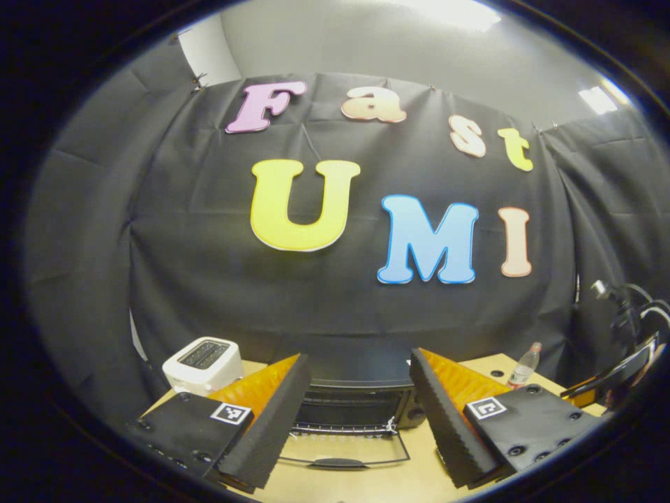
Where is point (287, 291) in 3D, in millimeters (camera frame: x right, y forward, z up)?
(-143, 653, -136)

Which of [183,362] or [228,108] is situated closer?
[183,362]

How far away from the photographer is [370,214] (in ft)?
2.229

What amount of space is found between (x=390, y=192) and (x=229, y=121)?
713 mm

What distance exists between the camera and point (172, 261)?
0.619m

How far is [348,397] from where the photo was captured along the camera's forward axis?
0.439 meters

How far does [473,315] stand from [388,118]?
2.963ft

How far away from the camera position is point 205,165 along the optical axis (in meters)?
0.658

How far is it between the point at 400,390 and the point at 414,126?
938 mm

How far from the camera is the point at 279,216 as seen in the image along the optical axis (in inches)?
26.06

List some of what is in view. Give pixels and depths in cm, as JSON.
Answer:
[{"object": "oven", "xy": [352, 413], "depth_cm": 40.3}]

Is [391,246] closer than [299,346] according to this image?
No

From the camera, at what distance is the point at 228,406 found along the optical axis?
6.5cm

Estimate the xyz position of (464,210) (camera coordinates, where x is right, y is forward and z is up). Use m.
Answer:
(0.456, 0.686, 0.168)

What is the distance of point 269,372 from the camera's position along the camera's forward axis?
11.1 cm

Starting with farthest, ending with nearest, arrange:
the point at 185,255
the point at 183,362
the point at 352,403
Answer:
the point at 185,255 > the point at 352,403 > the point at 183,362

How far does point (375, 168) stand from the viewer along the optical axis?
27.23 inches

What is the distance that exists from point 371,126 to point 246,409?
88.6 cm
